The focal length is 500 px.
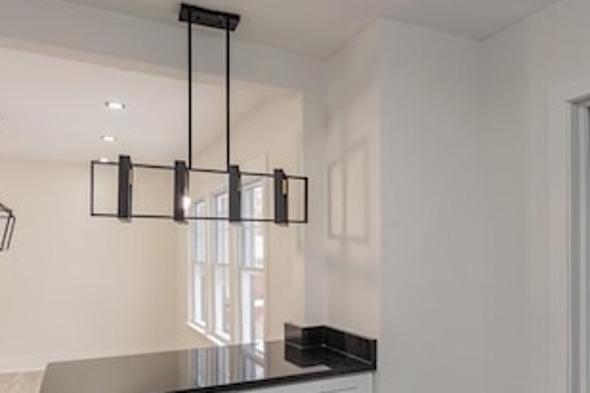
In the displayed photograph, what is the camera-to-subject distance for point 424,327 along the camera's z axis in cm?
234

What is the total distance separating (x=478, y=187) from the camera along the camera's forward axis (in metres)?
2.53

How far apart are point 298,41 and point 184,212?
3.72 ft

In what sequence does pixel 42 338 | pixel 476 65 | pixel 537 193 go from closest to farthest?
pixel 537 193 < pixel 476 65 < pixel 42 338

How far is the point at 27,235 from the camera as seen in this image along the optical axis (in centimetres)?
669

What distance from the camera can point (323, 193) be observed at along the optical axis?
2.84 meters

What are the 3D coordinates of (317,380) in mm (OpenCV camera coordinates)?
(111, 836, 2151)

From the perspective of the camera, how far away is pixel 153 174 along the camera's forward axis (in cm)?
699

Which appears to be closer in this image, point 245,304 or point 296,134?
point 296,134

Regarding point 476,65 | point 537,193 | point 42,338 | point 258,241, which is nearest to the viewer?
point 537,193

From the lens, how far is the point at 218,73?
2688mm

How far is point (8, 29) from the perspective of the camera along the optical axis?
2328 mm

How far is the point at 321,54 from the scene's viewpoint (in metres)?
2.89

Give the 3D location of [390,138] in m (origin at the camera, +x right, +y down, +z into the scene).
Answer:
(0.47, -0.26, 2.37)

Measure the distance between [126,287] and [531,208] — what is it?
607 centimetres

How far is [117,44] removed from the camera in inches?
98.9

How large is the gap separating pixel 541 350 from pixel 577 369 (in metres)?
0.17

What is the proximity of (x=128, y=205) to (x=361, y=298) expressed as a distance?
114 cm

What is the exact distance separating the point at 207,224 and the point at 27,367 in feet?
10.1

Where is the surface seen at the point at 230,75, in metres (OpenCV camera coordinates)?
(-0.31, -0.60, 2.72)

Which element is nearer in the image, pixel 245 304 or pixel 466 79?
pixel 466 79

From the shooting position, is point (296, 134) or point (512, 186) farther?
point (296, 134)

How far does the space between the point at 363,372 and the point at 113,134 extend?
12.6 feet
